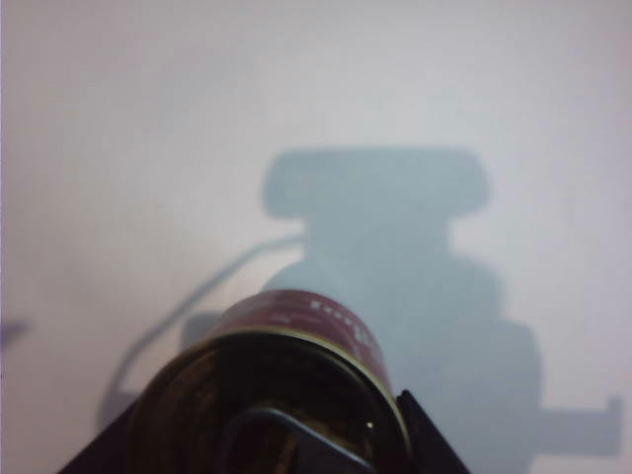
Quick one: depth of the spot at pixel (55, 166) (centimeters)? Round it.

Somewhere near 19cm.

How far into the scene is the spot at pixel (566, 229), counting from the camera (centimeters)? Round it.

About 17cm.

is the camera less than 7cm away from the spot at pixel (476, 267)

no

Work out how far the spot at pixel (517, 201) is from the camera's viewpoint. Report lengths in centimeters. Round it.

The camera is 17cm from the spot at pixel (517, 201).

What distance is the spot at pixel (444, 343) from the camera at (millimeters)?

About 169mm.

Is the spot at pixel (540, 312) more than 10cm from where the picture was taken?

yes

